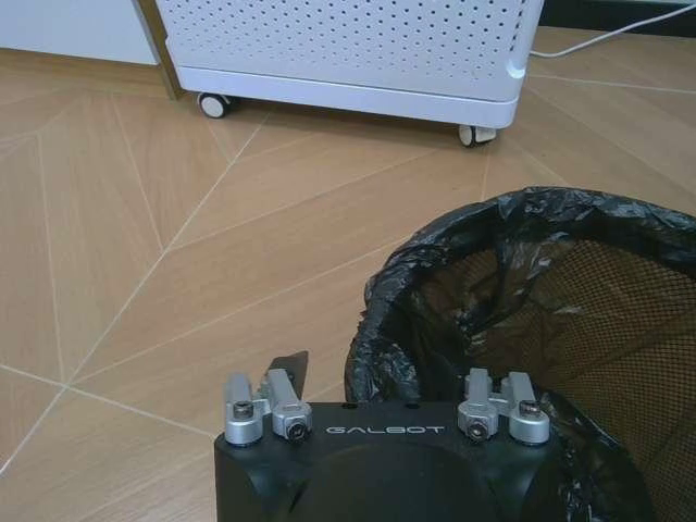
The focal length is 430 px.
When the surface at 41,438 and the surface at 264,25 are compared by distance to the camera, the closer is the surface at 41,438.
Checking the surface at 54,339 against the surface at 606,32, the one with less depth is the surface at 54,339.
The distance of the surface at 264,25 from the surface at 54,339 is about 50.3 cm.
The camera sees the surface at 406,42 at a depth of 57.4 cm.
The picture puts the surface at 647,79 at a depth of 80.5 cm.
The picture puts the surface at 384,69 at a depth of 61.0 cm.
